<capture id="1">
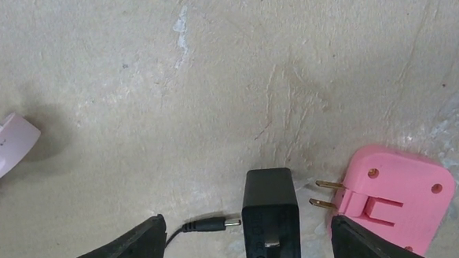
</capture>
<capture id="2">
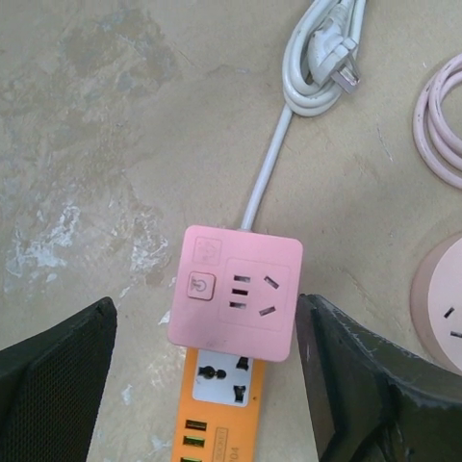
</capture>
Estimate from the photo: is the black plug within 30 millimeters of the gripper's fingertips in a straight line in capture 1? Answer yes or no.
Yes.
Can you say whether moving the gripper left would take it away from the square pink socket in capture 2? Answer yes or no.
Yes.
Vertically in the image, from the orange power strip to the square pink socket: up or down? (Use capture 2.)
Up.
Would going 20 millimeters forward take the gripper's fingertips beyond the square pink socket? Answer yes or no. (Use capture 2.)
No.
